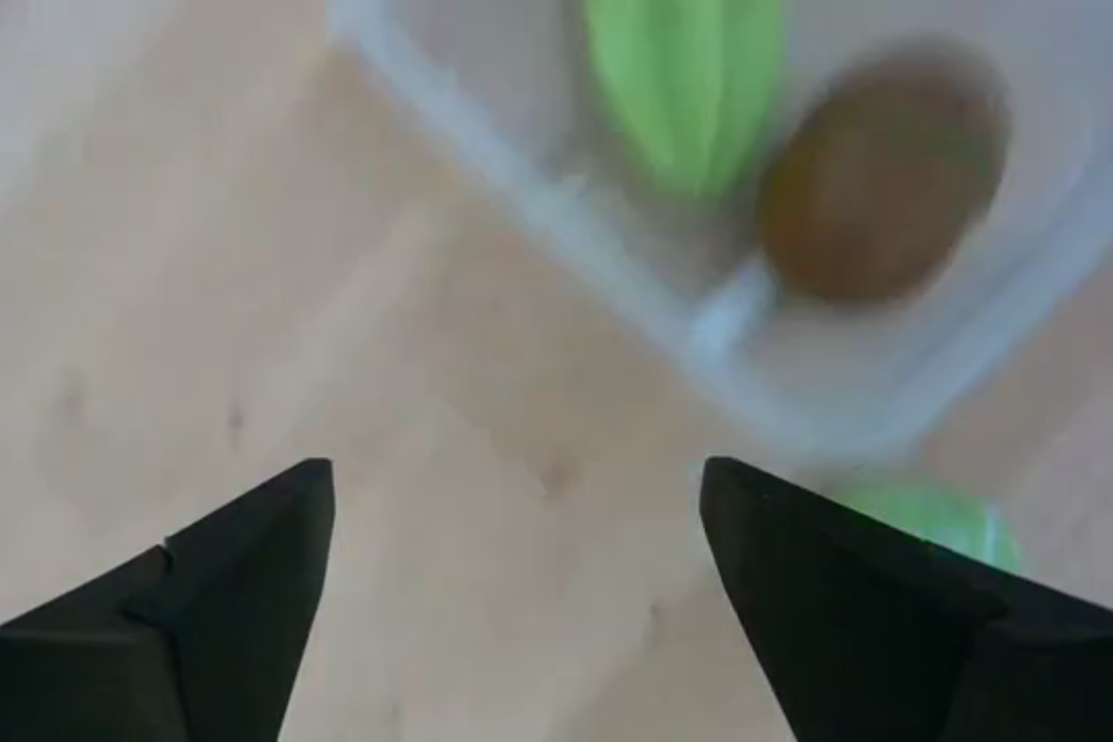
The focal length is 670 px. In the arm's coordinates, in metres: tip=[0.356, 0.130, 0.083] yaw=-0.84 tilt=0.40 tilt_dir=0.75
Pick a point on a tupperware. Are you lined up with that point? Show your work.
Tupperware: pixel (788, 353)
Spot straight below the gripper: (500, 457)
Error right in the image ≈ 0.085 m
Error up in the image ≈ 0.032 m
Image right, in the arm's axes = (cos(yaw), sin(yaw)) = (cos(-0.84), sin(-0.84)) = (0.667, -0.745)
Image up, in the arm's axes = (-sin(yaw), cos(yaw)) = (0.745, 0.667)
Move = error right · image right + error up · image up = 0.085 · (0.667, -0.745) + 0.032 · (0.745, 0.667) = (0.081, -0.042) m
Goal = tip + move = (0.356, 0.130) + (0.081, -0.042) = (0.437, 0.088) m
Distance to move = √(0.081² + (-0.042)²) = 0.091 m
Lined up (within 0.02 m)? 0.091 ≥ 0.02, so no
